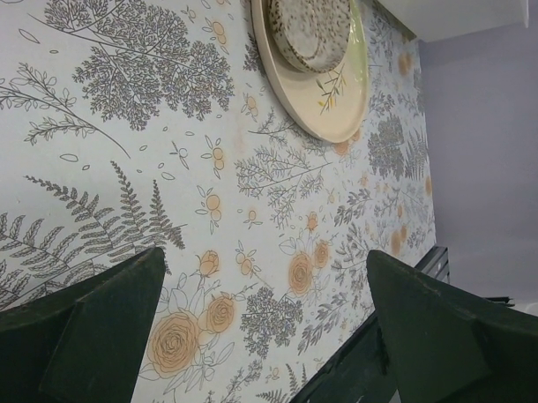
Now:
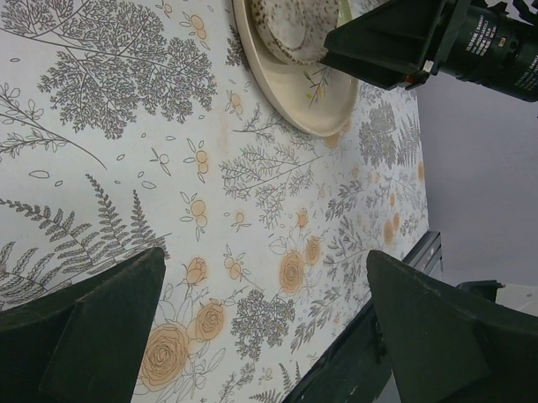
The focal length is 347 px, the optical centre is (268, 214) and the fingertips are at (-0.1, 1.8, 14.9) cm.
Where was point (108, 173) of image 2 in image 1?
[131, 161]
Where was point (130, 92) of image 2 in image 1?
[155, 88]
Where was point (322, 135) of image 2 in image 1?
[333, 141]
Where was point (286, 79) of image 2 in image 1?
[299, 86]
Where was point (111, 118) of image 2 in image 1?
[136, 111]
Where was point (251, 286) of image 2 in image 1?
[261, 283]
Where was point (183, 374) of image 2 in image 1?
[193, 364]
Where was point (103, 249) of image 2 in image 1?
[123, 233]
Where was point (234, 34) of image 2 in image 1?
[252, 41]
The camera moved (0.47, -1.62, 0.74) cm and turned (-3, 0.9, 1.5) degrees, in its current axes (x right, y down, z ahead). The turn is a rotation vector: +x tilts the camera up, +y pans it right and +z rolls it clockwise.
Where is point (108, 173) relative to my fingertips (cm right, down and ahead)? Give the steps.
In image 1: (131, 161)
Lens distortion: small
With the camera's turn undone = (131, 161) rotated by (3, -0.9, -1.5) degrees = (122, 146)
Shift in y = 146 - 173 = -27 px
Pixels from centre = 146 - 214 = -68 px
Depth = (focal length · move down - pixels from centre · move ahead) / shift = (347 · (-1.62) - (-68) · 0.74) / (-27) = (-562.14 - (-50.32)) / (-27) = -511.82 / (-27) = 19.0 cm
Right of the camera = (x - centre x) · depth / focal length = (108 - 268) · 19.0 / 347 = -8.8 cm
Down from the camera = (y - centre y) · depth / focal length = (173 - 214) · 19.0 / 347 = -2.2 cm
From the fingertips = (right, down, depth) - fingertips = (-8.8, -2.2, 19.0) - (-0.1, 1.8, 14.9) = (-8.7, -4.0, 4.1) cm
Between the fingers? no
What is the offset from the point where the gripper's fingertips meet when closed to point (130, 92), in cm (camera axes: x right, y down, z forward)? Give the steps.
In image 1: (155, 88)
Lens distortion: small
With the camera's turn undone = (155, 88) rotated by (3, -0.9, -1.5) degrees = (143, 69)
Shift in y = 69 - 92 = -23 px
Pixels from centre = 69 - 214 = -145 px
Depth = (focal length · move down - pixels from centre · move ahead) / shift = (347 · (-1.62) - (-145) · 0.74) / (-23) = (-562.14 - (-107.3)) / (-23) = -454.84 / (-23) = 19.8 cm
Right of the camera = (x - centre x) · depth / focal length = (130 - 268) · 19.8 / 347 = -7.9 cm
Down from the camera = (y - centre y) · depth / focal length = (92 - 214) · 19.8 / 347 = -7.0 cm
From the fingertips = (right, down, depth) - fingertips = (-7.9, -7.0, 19.8) - (-0.1, 1.8, 14.9) = (-7.8, -8.8, 4.9) cm
Between the fingers? no
